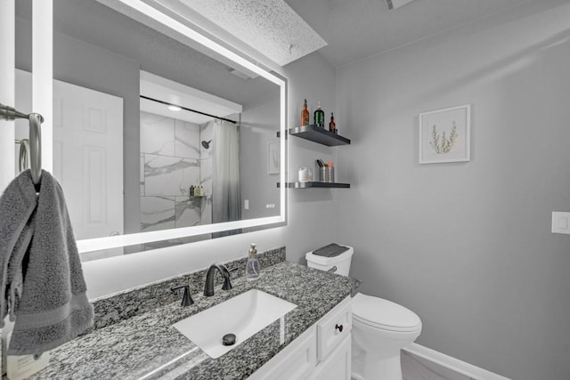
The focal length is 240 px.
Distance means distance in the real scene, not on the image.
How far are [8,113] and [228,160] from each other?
87 centimetres

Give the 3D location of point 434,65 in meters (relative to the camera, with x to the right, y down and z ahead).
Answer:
(1.15, -0.96, 1.82)

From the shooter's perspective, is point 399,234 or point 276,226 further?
point 399,234

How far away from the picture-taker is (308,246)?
191 cm

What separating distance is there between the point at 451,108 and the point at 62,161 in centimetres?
225

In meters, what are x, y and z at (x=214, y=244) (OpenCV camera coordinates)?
(-0.37, 0.28, 1.23)

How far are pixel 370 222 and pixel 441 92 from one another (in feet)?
3.79

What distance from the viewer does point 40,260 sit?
485mm

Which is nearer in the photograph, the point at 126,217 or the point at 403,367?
the point at 126,217

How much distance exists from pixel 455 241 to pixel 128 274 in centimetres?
203

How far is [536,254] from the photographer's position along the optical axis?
4.83 ft

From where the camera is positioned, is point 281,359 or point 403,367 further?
point 403,367

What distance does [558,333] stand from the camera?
1.41 m

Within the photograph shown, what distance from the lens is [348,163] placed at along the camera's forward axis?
88.0 inches

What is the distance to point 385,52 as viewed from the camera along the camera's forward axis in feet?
6.63

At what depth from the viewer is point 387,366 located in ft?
5.01

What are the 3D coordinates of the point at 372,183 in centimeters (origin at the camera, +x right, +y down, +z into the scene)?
(78, -6, 209)

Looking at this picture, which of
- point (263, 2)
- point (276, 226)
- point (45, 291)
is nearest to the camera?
point (45, 291)

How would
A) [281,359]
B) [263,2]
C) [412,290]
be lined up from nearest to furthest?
[281,359], [263,2], [412,290]

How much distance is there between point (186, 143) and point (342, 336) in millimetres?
1198

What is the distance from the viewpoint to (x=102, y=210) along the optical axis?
0.87 m

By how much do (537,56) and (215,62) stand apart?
6.42ft

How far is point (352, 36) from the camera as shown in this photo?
6.01 feet
